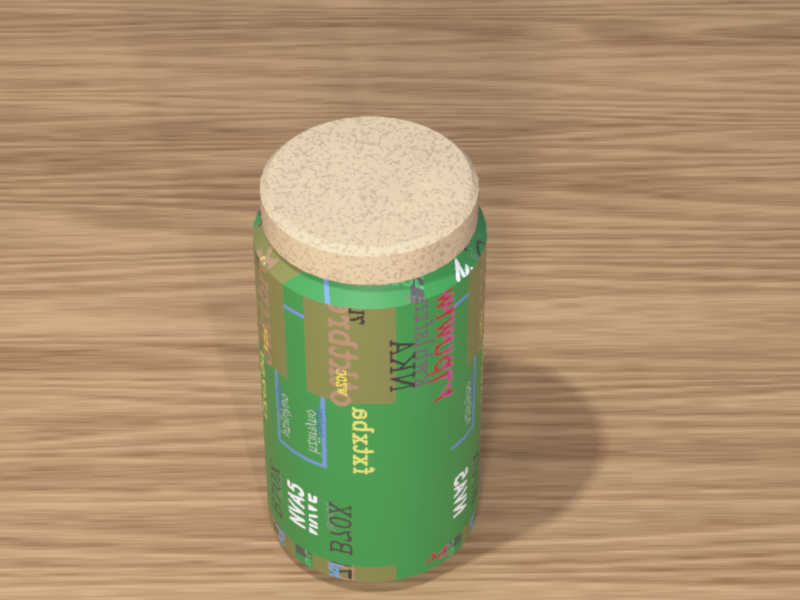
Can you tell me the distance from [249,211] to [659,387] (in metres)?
0.183

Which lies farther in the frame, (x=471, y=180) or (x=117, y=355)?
(x=117, y=355)

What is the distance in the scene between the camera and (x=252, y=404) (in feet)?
2.744

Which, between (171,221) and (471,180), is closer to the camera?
(471,180)

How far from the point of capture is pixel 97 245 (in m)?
0.902

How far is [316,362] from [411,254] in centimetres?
5.1

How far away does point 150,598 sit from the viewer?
30.26 inches

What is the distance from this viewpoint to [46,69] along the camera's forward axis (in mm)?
987

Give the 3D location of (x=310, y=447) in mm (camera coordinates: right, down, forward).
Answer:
(-28, 46, 731)

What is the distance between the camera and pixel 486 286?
0.884m

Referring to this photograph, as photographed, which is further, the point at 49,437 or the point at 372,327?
the point at 49,437

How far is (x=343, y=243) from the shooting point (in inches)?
26.60

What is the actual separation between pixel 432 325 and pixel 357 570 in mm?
108

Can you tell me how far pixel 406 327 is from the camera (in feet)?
2.269

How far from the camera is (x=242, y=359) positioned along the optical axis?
0.854 meters

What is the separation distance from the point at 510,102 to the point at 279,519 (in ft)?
0.872

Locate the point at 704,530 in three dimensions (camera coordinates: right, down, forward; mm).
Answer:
(104, 79, 791)

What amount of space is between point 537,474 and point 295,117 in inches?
8.79

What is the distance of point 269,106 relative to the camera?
3.174 ft

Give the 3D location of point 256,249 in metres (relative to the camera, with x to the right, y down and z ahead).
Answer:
(-0.043, -0.015, 0.704)

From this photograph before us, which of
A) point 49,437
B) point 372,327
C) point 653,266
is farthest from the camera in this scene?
point 653,266

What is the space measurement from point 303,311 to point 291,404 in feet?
0.142

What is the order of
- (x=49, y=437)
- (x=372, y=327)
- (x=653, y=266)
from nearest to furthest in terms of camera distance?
(x=372, y=327) → (x=49, y=437) → (x=653, y=266)
